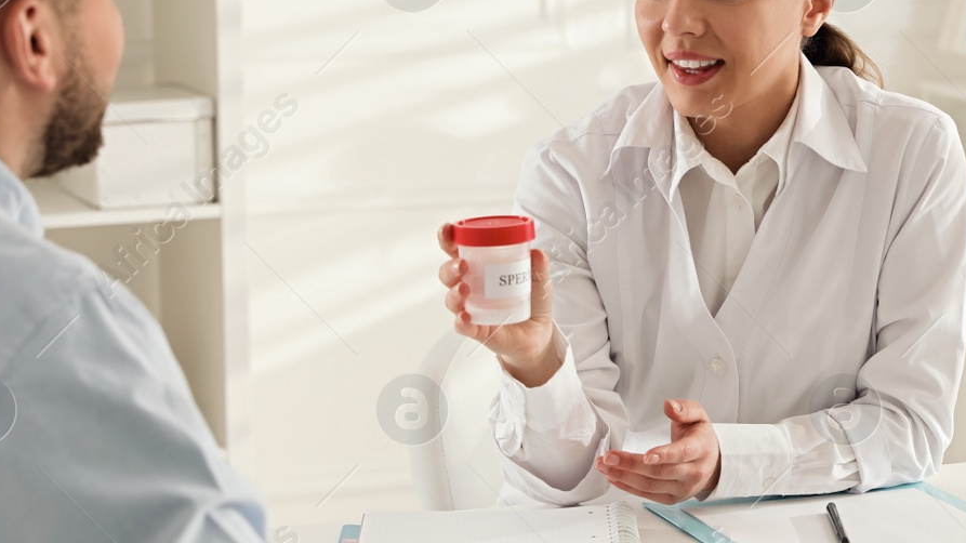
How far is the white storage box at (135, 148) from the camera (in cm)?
303.1
